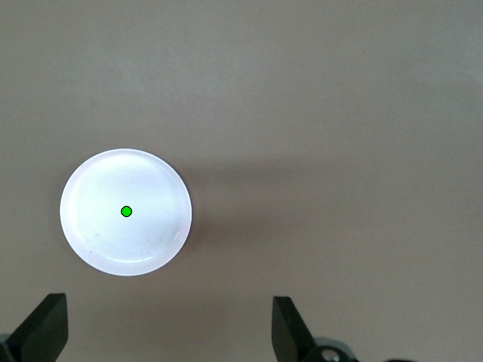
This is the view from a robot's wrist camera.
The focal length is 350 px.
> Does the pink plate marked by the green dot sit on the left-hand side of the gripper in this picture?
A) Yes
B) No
A)
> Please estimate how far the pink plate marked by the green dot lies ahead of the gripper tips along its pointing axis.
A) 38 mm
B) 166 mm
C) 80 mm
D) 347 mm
D)
